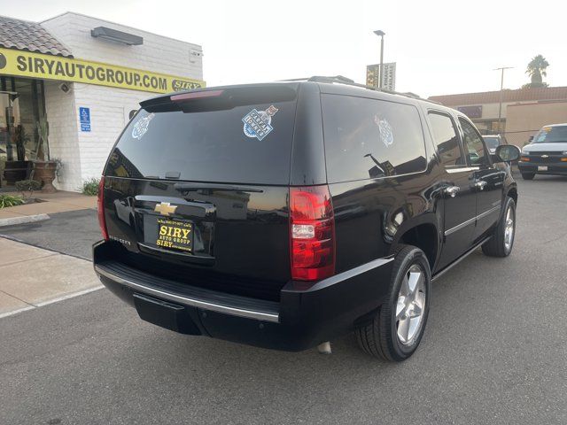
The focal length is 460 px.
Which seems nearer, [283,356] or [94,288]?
[283,356]

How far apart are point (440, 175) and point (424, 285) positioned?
0.89 m

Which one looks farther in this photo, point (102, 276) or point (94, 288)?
point (94, 288)

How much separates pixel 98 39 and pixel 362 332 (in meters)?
11.6

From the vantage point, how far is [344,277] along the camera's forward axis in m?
2.48

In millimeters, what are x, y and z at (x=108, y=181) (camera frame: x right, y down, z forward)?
(-1232, -222, 3232)

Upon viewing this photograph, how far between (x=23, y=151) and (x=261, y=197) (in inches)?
504

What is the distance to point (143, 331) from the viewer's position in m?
3.73

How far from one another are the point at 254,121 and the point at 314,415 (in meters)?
1.71

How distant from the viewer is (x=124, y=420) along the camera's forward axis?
258 centimetres

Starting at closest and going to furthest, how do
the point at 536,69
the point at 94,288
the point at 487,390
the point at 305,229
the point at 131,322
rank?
the point at 305,229, the point at 487,390, the point at 131,322, the point at 94,288, the point at 536,69

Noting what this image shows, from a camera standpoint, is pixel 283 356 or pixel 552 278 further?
pixel 552 278

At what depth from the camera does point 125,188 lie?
305 centimetres

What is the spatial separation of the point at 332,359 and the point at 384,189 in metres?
1.27

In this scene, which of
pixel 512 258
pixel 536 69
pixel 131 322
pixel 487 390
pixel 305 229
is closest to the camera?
pixel 305 229

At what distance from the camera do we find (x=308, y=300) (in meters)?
2.31

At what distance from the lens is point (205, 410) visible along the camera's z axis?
2.66 metres

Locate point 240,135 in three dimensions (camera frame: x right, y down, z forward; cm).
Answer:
(-25, -44, 265)

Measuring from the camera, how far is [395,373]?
9.93 feet

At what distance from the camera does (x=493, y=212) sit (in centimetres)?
503

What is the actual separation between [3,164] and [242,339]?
1261 centimetres

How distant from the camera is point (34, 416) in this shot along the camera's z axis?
2.63 m

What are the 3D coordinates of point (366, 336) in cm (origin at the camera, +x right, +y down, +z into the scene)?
(54, 81, 301)
